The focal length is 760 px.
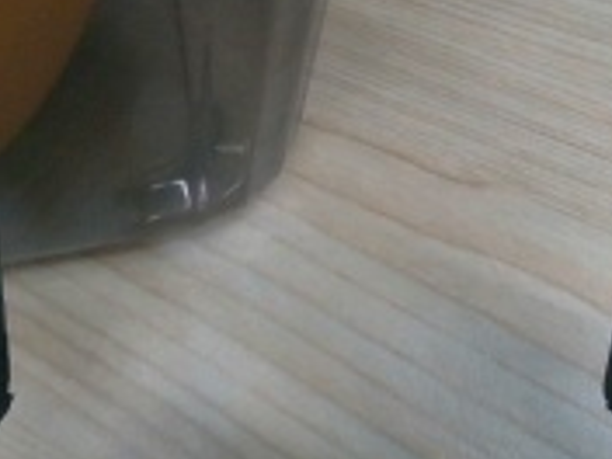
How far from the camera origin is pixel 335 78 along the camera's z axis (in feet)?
0.568

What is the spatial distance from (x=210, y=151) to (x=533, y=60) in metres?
0.079

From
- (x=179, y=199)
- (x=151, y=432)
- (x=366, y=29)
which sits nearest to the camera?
(x=151, y=432)

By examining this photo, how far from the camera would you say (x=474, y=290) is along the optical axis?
0.144 m

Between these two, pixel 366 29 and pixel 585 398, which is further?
pixel 366 29

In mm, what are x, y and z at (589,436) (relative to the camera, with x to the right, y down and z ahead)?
(47, 34, 130)

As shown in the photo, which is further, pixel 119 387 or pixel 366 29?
pixel 366 29

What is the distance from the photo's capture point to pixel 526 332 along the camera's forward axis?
14.0 cm

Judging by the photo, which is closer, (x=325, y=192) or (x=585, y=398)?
(x=585, y=398)

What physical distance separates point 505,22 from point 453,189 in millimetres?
55

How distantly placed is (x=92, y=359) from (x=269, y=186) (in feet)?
0.165

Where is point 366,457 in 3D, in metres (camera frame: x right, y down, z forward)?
(0.010, 0.037, 0.125)

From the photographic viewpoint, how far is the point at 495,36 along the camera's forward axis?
18.4 centimetres

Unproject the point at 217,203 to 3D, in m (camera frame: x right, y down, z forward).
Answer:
(-0.018, -0.005, 0.151)

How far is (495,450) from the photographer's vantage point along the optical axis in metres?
0.127

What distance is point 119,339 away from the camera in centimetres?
13.3

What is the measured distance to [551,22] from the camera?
0.619 feet

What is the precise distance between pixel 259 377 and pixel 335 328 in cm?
1.7

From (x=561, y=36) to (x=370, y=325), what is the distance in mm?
93

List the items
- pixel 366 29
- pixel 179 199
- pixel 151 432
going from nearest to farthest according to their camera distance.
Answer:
1. pixel 151 432
2. pixel 179 199
3. pixel 366 29

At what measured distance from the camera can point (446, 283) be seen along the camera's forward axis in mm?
145

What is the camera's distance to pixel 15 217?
5.43 inches

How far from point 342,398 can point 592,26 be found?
0.115 metres
